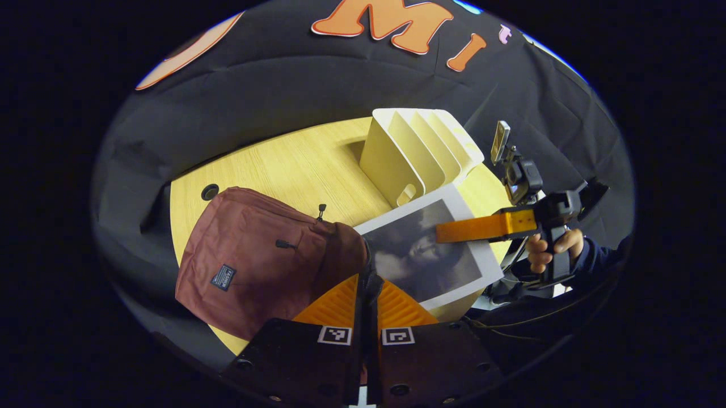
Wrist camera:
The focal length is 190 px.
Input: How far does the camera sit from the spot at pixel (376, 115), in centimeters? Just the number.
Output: 38.8
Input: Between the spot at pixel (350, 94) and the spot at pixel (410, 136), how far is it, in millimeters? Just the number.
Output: 240
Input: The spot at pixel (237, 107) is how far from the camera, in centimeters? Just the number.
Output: 27.8
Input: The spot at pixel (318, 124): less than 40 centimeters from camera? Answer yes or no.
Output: no
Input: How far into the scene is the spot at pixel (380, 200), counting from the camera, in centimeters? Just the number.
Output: 47.2
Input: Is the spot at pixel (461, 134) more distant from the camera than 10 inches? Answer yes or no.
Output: yes
